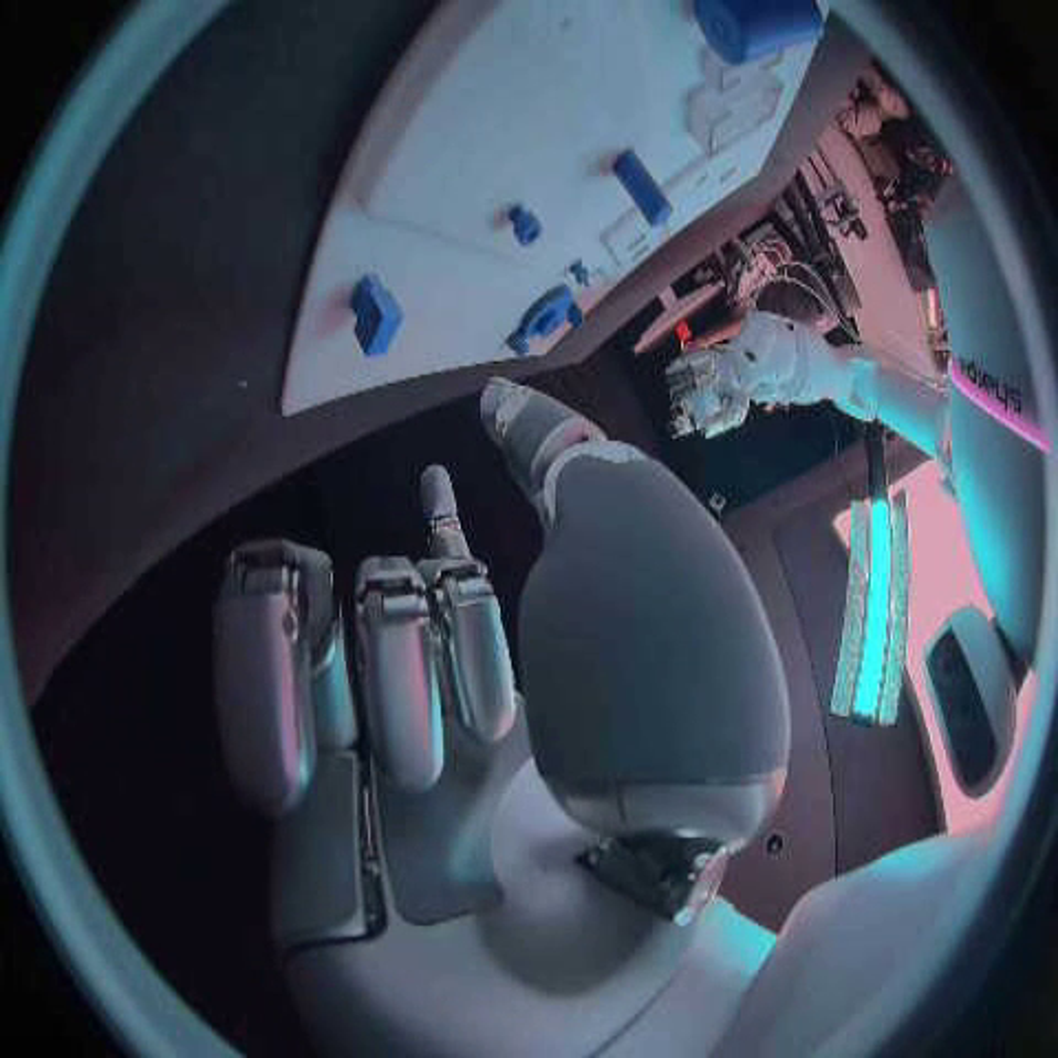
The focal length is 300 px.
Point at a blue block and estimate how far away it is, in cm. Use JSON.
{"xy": [380, 318], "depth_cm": 10.2}
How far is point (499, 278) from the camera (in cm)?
17.9
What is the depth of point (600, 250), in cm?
22.7
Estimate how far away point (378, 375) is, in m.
0.184
